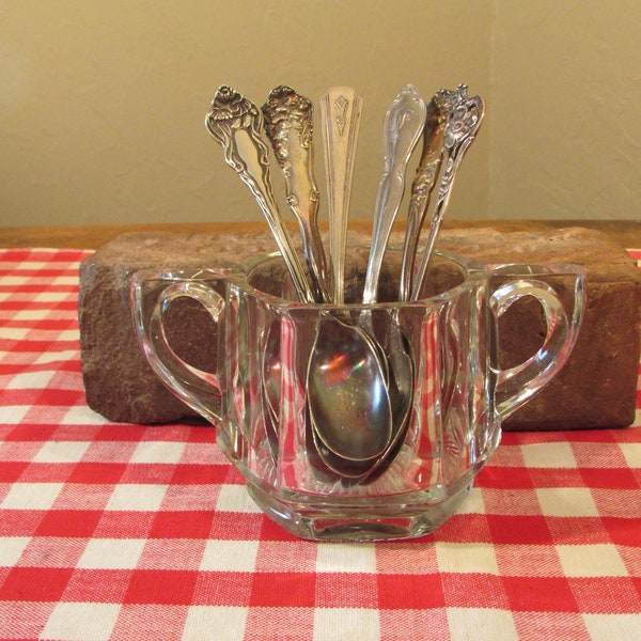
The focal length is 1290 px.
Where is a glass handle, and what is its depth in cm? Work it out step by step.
Location: (158, 342)
Endpoints: (154, 275), (212, 422)
Size in the image = √((212 − 154)² + (422 − 275)²) = 158 px
True size ≈ 6.0 cm
Distance from the camera = focal length × true size ÷ size in the image = 1290 × 6.0 ÷ 158 = 49.0 cm
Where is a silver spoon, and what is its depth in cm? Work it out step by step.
Location: (384, 219)
Endpoints: (380, 469), (403, 88)
Size in the image = √((403 − 380)² + (469 − 88)²) = 382 px
True size ≈ 14.2 cm
Distance from the camera = focal length × true size ÷ size in the image = 1290 × 14.2 ÷ 382 = 48.0 cm
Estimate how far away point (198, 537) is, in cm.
48.0
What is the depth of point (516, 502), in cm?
49.9
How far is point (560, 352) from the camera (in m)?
0.48
